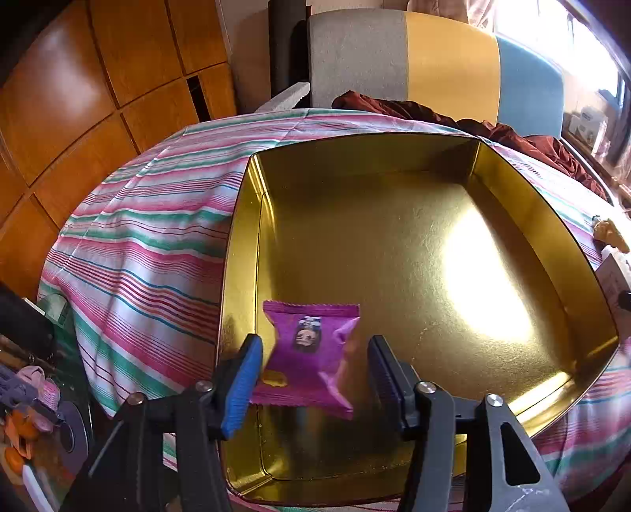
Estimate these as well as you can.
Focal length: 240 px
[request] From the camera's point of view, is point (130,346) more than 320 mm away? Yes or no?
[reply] No
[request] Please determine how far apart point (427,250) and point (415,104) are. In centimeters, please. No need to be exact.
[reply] Roughly 46 cm
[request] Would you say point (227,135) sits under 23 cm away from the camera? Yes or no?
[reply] No
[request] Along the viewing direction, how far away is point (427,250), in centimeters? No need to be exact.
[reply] Roughly 19 cm
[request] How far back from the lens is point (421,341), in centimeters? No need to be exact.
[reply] Roughly 14 cm
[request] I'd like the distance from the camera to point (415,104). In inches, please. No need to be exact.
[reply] Roughly 17 in
